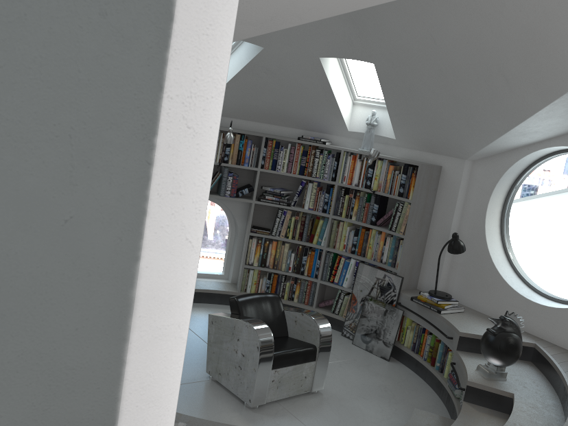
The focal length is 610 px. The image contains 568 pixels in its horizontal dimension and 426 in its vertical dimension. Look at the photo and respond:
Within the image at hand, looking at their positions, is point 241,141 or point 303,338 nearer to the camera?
point 303,338

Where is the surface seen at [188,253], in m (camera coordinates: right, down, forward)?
(-0.24, 0.10, 1.51)

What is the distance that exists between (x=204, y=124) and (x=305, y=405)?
406 cm

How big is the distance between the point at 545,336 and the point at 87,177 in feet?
17.4

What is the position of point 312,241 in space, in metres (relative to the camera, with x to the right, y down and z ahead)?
(0.33, 0.33, 7.07)

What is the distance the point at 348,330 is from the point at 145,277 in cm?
557

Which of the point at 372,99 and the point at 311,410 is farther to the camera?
the point at 372,99

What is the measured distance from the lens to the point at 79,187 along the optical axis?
4.30 ft

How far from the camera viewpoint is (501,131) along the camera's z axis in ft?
17.6

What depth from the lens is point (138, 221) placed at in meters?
1.41

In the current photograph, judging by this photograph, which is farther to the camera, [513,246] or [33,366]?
[513,246]

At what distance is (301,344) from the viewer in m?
5.22

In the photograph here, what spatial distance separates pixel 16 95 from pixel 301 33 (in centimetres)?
476

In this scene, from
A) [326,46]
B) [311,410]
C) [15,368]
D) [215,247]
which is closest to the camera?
[15,368]

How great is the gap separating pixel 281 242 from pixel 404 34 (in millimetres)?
2981

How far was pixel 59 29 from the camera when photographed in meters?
1.21

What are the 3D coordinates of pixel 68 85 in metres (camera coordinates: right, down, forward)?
(-0.45, -0.26, 1.25)

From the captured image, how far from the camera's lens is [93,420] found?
4.80 ft

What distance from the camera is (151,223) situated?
143cm

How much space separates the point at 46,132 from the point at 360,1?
77.1 inches

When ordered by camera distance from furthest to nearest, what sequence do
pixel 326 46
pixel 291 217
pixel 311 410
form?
1. pixel 291 217
2. pixel 326 46
3. pixel 311 410

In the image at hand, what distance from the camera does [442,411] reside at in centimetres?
540

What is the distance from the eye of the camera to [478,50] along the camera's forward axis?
4.57m
